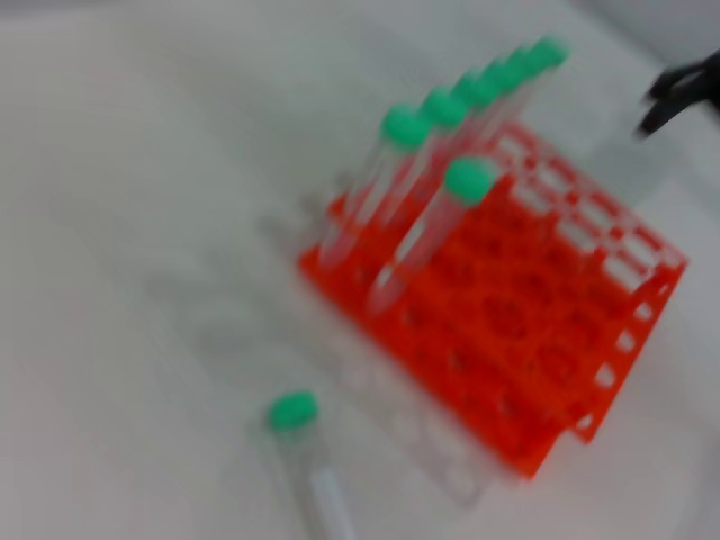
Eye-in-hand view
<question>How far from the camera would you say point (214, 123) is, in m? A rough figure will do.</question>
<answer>0.45 m</answer>
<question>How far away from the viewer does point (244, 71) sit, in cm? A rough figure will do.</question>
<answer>50 cm</answer>
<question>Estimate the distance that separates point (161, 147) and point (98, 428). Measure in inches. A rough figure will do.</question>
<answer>7 in</answer>
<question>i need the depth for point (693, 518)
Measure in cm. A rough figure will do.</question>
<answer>41 cm</answer>
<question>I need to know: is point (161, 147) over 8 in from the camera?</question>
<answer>yes</answer>
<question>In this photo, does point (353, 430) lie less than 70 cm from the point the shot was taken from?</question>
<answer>yes</answer>
